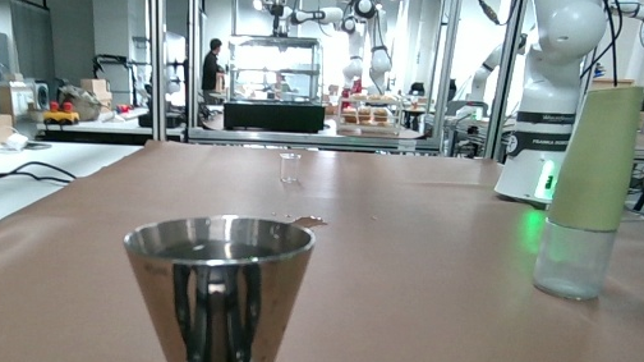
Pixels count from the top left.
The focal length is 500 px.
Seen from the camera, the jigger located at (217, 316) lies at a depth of 10.4 cm.
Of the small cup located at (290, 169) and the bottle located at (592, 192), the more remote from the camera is the small cup.
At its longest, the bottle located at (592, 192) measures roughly 23.9 cm.
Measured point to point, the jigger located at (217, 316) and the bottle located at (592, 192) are 58.5 cm apart.
